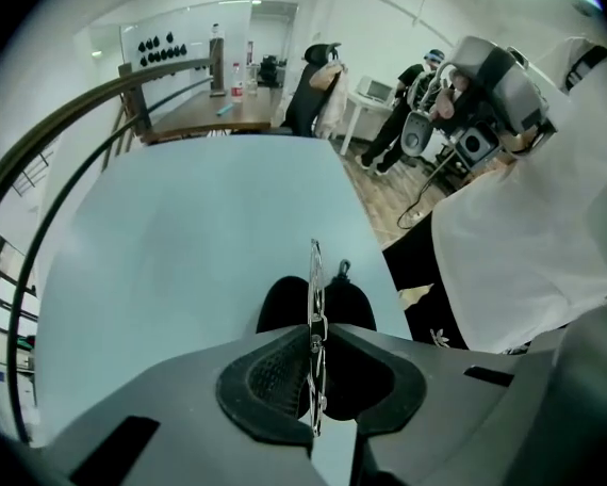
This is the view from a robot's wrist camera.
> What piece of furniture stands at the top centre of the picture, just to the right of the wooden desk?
A black office chair
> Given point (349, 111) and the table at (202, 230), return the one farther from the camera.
Point (349, 111)
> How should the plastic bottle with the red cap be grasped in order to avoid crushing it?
Gently, around its body
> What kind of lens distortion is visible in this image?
Wide-angle fisheye distortion
